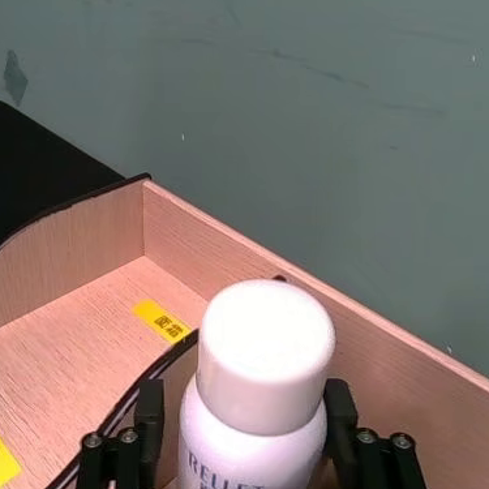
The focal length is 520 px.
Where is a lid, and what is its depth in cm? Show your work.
Location: (267, 337)
Edge pixels: (244, 431), (280, 281)
Span in the image = sqrt((280 - 244)^2 + (431 - 281)^2) = 154 px
True span ≈ 3.9 cm
Distance = focal length * true span / span in the image = 520 * 3.9 / 154 = 13.2 cm
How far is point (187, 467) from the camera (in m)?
0.143
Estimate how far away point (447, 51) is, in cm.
29.5
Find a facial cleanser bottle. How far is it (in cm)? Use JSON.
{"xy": [253, 421], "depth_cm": 12.4}
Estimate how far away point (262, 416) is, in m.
0.123
